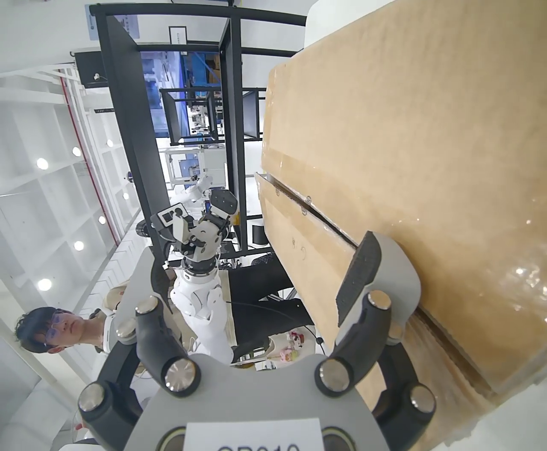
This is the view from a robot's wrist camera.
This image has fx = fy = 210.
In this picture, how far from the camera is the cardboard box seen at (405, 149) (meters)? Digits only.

0.086

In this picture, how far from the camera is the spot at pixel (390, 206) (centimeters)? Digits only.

9.7

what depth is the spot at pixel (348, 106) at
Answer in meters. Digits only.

0.119

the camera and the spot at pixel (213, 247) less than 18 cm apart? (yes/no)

no

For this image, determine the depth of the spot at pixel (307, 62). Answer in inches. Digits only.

6.3

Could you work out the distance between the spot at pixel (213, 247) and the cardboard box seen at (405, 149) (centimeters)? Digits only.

35.1

